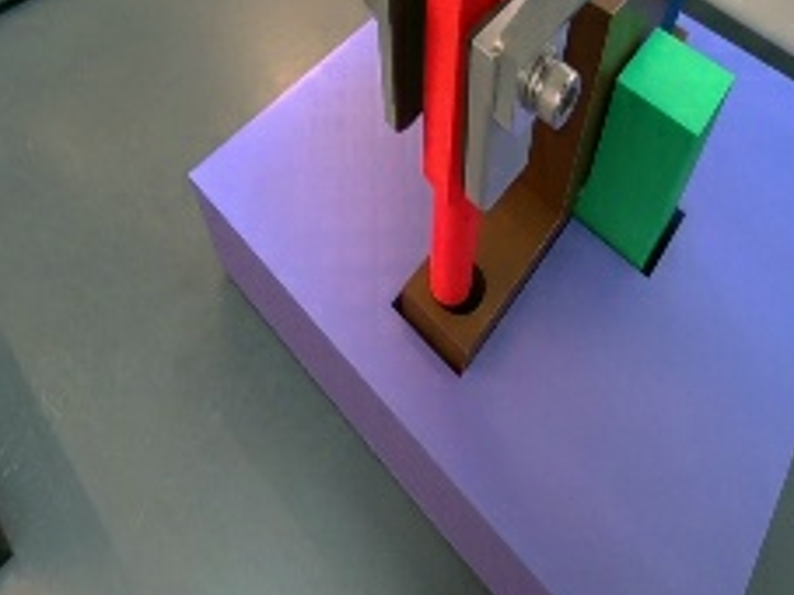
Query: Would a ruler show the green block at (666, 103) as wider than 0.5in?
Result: Yes.
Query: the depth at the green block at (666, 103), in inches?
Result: 7.1
